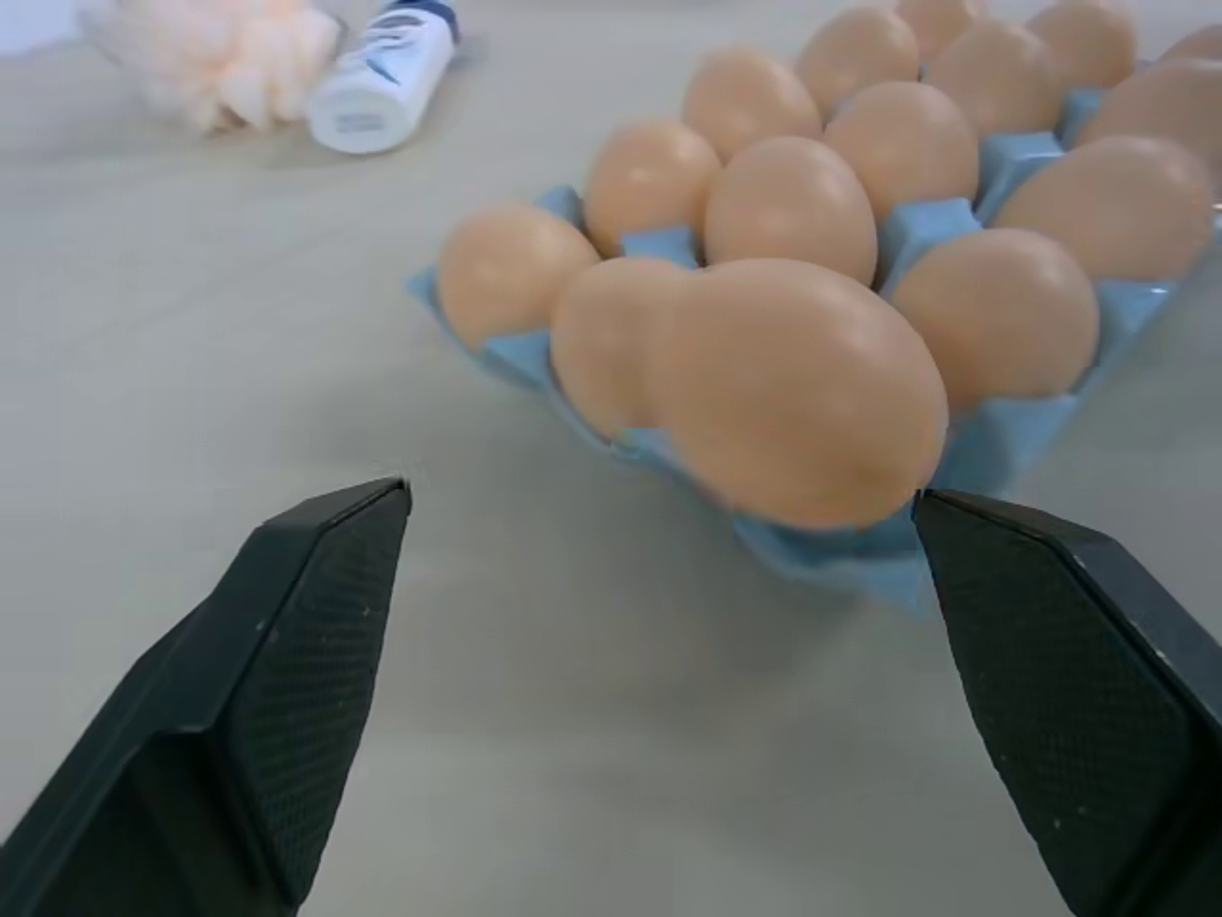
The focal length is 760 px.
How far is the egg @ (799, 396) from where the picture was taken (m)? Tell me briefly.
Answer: Along the camera's viewing axis, the egg @ (799, 396) is 0.106 meters out.
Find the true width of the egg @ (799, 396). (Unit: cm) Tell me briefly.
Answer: To fit around the egg @ (799, 396), the fingers should spread 4.6 centimeters.
